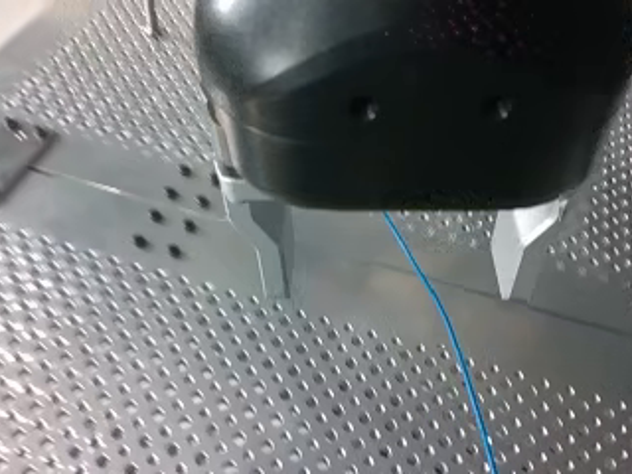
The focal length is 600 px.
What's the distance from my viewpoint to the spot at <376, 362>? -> about 0.459 m
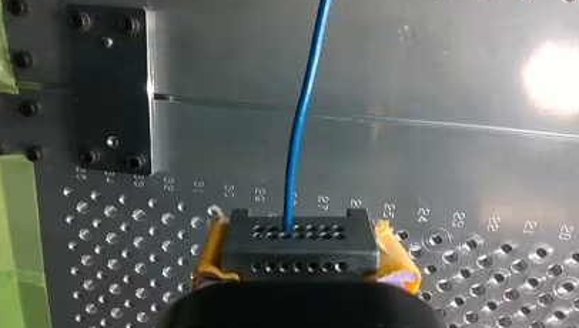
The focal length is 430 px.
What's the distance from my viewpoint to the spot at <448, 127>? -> about 0.239 m
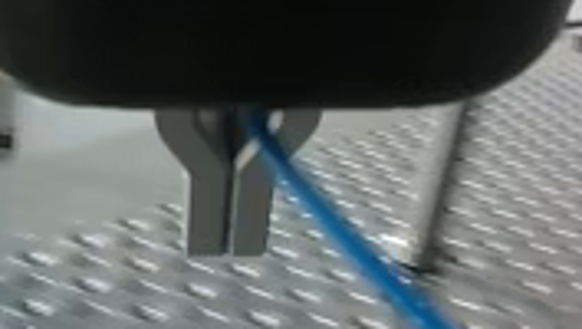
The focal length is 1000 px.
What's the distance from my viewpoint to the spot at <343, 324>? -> about 0.256 m
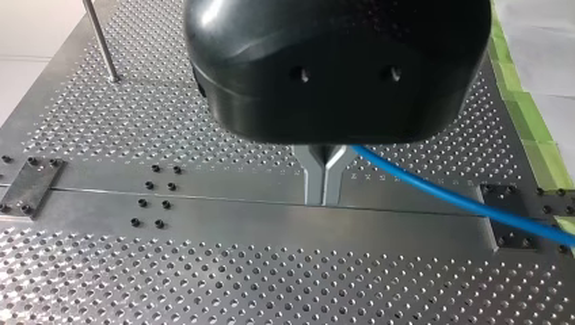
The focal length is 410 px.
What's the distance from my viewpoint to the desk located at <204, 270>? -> about 0.482 m
